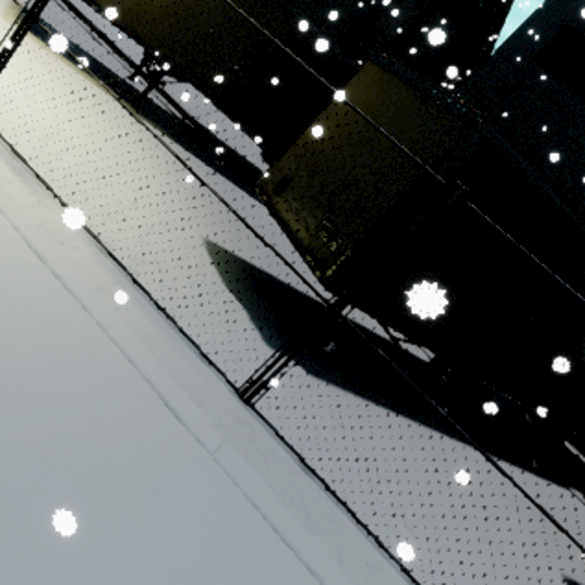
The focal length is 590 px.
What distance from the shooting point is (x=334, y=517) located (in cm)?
629

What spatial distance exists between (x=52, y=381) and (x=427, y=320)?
6.28 metres

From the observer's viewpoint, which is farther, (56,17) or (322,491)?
(56,17)

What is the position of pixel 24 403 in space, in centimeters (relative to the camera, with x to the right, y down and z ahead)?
(-181, 74, 383)

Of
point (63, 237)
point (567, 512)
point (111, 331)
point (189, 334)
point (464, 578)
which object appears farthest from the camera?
point (567, 512)

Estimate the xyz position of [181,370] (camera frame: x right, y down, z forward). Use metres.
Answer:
(-1.16, 0.76, 6.03)

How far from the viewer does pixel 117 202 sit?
26.2 feet

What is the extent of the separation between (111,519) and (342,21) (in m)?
21.6

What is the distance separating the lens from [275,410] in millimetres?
6992

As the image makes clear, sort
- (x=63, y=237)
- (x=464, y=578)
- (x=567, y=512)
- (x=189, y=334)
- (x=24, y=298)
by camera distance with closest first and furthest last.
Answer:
(x=24, y=298) → (x=63, y=237) → (x=189, y=334) → (x=464, y=578) → (x=567, y=512)

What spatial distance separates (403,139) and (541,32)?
50.2 ft

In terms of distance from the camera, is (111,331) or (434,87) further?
(434,87)

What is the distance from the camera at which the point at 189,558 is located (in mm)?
4073

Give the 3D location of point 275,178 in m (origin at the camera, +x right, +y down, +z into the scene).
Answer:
(-0.31, -1.84, 9.31)

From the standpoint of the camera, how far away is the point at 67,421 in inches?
158

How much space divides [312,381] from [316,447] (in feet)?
5.32

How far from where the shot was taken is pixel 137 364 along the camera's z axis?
202 inches

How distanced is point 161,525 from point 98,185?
5246 mm

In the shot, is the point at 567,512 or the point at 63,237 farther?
the point at 567,512

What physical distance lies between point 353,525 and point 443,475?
398 cm

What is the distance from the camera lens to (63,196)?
22.4 ft

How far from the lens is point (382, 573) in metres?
6.24

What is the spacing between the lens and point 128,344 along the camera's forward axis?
5.23 m
